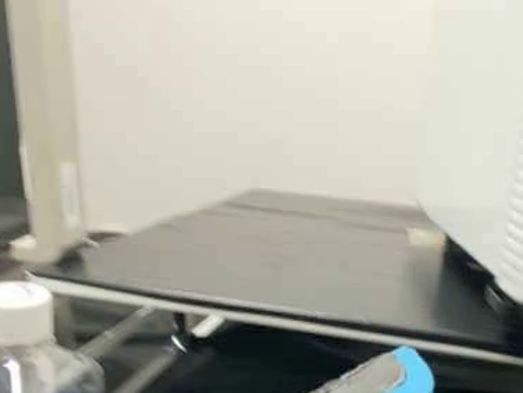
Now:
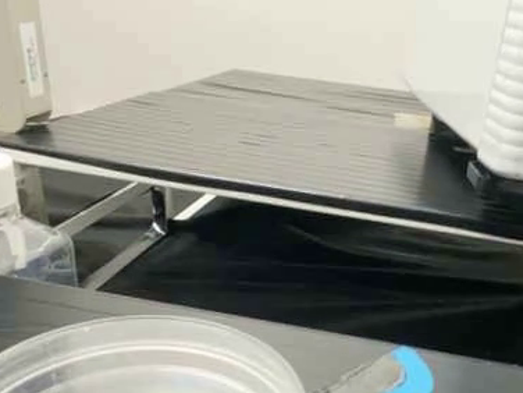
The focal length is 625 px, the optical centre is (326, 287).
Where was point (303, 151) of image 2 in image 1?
[324, 272]
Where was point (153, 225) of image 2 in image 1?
[173, 339]
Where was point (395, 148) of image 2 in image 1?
[410, 266]
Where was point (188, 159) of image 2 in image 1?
[214, 285]
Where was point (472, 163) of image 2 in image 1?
[491, 288]
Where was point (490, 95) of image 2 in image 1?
[504, 227]
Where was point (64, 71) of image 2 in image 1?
[93, 192]
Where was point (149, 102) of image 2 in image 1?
[175, 226]
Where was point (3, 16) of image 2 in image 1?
[46, 158]
